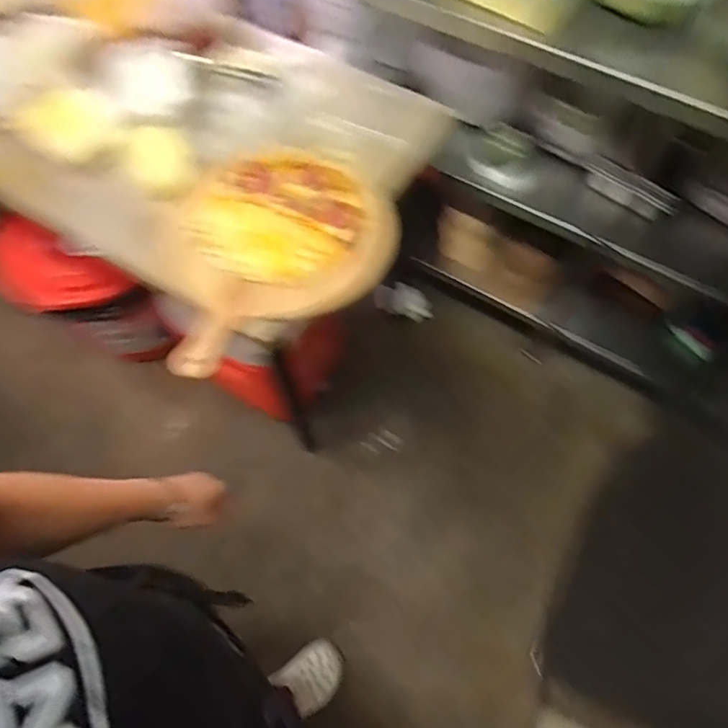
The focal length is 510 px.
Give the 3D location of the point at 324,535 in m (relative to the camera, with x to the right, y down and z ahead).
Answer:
(-0.106, 0.475, 1.428)

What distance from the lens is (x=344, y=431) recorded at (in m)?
1.529

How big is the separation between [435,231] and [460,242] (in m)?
0.081

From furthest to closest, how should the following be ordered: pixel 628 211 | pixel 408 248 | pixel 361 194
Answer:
pixel 408 248 > pixel 628 211 > pixel 361 194

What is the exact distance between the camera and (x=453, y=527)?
1.469m

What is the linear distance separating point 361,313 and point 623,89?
0.863 meters

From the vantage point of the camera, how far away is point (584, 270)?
139.6cm

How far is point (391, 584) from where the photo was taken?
1.401m

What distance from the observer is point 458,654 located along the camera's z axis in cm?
132.3

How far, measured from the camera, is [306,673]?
1.193 m

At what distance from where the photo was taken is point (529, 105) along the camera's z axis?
1.123m

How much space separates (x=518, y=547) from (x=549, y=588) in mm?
128

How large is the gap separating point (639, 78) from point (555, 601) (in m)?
1.233

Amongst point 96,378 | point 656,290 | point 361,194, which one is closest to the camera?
point 361,194

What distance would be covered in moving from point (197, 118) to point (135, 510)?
76.1 cm

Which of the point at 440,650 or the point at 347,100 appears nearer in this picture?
the point at 347,100

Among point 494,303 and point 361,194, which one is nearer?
point 361,194

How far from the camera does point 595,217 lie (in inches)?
43.46

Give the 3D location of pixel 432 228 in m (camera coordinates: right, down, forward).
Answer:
(0.200, -0.394, 1.487)

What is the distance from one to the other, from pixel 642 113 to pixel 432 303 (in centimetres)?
78.0

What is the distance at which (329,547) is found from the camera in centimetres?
141.8

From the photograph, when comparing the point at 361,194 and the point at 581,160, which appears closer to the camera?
the point at 361,194

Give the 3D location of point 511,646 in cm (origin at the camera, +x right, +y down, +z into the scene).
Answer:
(38.0, 72.5, 129.7)
